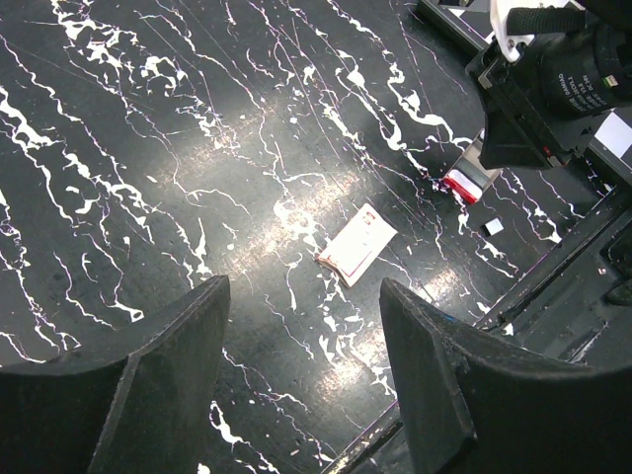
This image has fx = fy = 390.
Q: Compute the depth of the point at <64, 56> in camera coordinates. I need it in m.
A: Somewhere near 0.37m.
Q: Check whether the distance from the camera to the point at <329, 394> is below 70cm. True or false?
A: True.
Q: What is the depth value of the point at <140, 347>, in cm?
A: Maybe 8cm.
